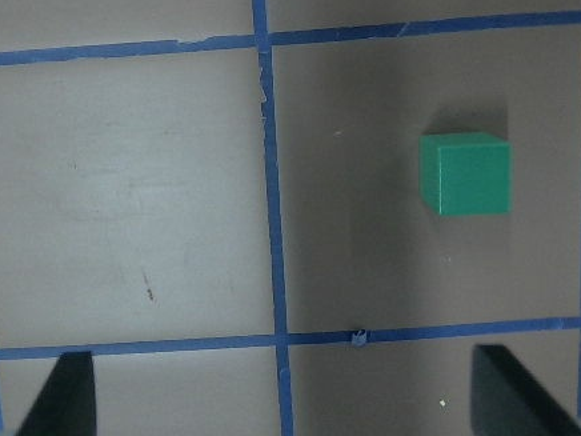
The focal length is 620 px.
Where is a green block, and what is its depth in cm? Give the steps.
Pixel: (464, 167)
Opposite edges: (420, 174), (511, 174)
Apparent span = 511 - 420 = 91 px
Real span: about 6.2 cm
Distance from the camera = focal length * real span / apparent span = 620 * 6.2 / 91 = 42.2 cm
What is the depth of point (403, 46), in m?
0.454
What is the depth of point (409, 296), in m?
0.487
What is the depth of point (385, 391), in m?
0.501
